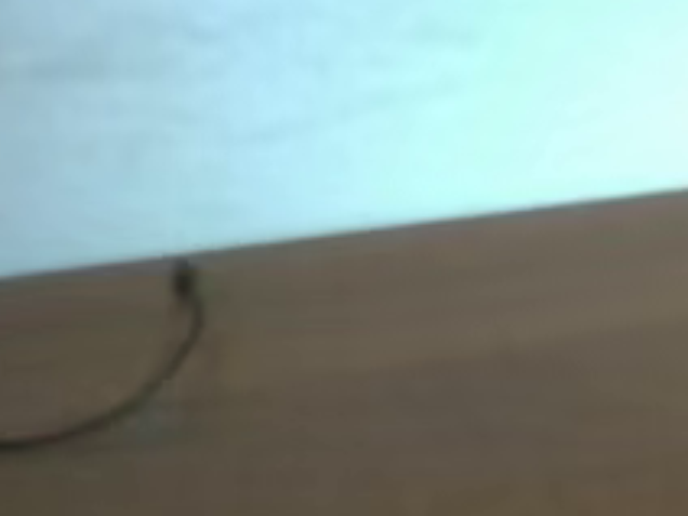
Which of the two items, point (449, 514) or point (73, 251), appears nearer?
point (449, 514)

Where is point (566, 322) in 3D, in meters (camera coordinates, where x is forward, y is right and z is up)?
(0.555, 0.119, -0.034)

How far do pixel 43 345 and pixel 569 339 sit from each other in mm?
279

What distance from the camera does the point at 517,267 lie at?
0.610 meters

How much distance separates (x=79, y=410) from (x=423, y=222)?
0.239m

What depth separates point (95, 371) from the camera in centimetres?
57.4

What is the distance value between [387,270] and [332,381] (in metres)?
0.111

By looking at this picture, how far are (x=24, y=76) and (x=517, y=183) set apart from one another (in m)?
0.284

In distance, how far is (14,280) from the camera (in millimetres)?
671

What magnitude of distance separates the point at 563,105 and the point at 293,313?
0.208m

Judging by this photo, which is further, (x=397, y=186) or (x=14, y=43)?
(x=397, y=186)

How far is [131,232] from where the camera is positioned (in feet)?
2.207

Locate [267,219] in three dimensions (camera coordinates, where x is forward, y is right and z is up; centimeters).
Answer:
(67.3, -4.3, 2.3)

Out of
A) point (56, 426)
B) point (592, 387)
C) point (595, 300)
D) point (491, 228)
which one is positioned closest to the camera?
point (592, 387)

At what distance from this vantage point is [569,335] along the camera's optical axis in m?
0.542

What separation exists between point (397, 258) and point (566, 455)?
0.209 metres

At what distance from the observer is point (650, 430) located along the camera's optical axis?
18.33 inches

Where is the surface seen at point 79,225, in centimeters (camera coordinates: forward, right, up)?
(66.9, -14.9, 1.7)

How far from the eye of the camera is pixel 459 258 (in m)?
0.630

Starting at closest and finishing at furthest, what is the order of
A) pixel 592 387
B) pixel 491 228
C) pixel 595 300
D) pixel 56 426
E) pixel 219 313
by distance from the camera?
pixel 592 387
pixel 56 426
pixel 595 300
pixel 219 313
pixel 491 228

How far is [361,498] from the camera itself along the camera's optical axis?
45.7 centimetres

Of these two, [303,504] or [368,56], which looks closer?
[303,504]

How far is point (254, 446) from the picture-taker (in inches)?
19.69
